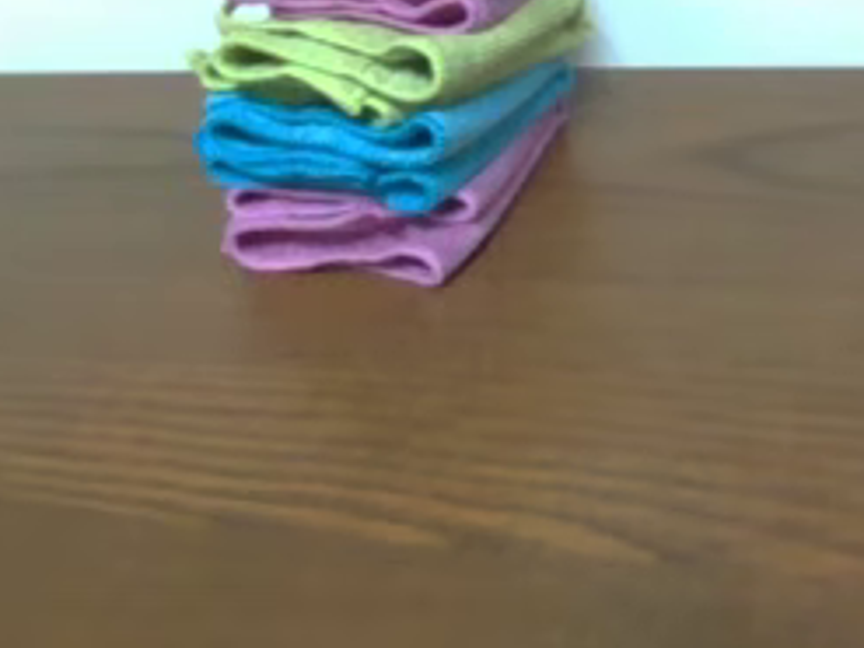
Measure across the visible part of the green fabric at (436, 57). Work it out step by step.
Real size: about 16.9 cm
Endpoints: (202, 77), (578, 45)
Size in pixels = sqrt((578 - 202)^2 + (77 - 45)^2) = 377 px
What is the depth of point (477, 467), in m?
0.365
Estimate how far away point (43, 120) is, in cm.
61.9
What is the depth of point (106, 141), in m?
0.590
